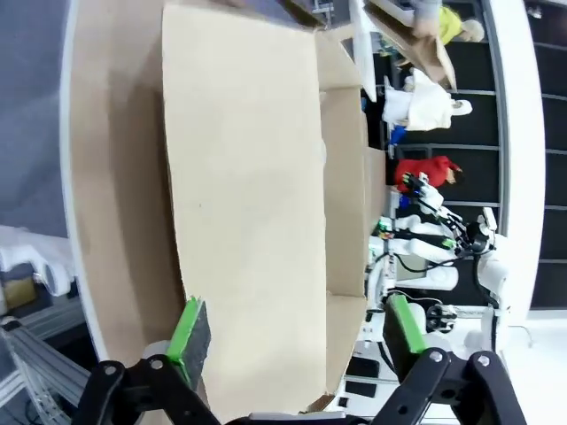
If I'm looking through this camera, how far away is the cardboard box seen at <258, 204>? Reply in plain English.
Approximately 8.5 in.
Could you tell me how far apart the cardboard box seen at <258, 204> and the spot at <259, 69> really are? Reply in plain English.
3.6 in
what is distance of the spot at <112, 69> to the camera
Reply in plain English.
6.8 in.
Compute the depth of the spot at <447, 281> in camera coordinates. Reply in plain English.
Depth: 163.9 in.
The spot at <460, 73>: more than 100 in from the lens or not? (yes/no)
yes
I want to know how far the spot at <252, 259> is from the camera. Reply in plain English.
About 8.5 in from the camera.
